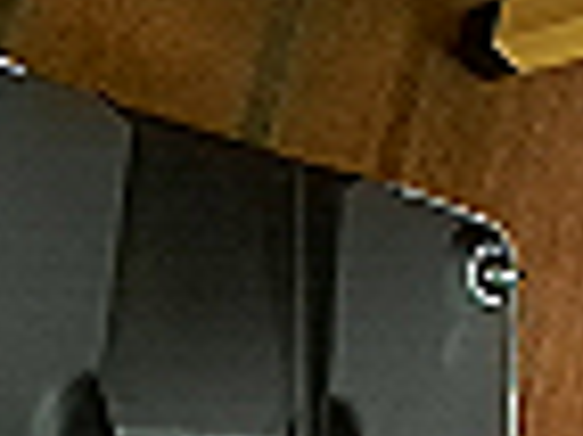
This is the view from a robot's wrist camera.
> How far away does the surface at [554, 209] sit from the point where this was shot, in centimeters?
That's 123.9 centimeters.
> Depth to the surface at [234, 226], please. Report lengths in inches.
I'd say 23.1 inches.
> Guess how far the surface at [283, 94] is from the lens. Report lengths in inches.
The depth is 36.6 inches.
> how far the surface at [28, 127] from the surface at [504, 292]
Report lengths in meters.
About 0.456 meters apart.
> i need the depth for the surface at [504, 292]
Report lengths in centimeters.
Close to 70.5 centimeters.
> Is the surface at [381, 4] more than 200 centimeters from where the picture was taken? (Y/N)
N.
